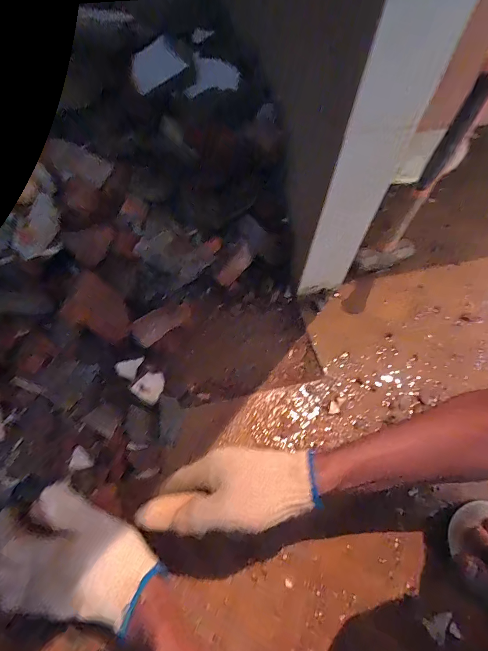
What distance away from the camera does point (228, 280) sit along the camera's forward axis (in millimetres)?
591

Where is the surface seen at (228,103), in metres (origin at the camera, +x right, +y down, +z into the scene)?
(-0.022, -0.315, 0.474)

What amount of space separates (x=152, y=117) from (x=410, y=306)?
0.532 meters

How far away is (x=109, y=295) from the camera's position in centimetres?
49.9

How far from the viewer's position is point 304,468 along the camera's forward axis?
0.324 m

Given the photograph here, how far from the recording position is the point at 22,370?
409 mm

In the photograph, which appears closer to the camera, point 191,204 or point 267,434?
point 267,434

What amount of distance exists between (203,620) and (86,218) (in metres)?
0.536

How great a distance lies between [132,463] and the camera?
0.433m

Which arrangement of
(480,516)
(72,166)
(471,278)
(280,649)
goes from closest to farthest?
1. (280,649)
2. (480,516)
3. (72,166)
4. (471,278)

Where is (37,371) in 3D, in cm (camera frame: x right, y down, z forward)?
(-25.9, 5.8, 41.8)

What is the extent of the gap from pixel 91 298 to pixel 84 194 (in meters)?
0.154

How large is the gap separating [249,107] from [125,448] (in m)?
0.496

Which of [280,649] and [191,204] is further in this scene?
[191,204]

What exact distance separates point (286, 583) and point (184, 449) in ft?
0.658

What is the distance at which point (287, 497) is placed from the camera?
0.313 metres

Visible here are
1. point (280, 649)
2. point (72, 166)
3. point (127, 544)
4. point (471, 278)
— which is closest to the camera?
point (127, 544)

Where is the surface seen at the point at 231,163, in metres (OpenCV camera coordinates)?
(-0.020, -0.245, 0.506)

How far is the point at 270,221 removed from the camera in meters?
0.544

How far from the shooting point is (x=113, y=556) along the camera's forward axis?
324 mm

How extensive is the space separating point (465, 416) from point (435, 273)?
374 millimetres

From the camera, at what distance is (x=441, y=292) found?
2.036ft

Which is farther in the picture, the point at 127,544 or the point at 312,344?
the point at 312,344
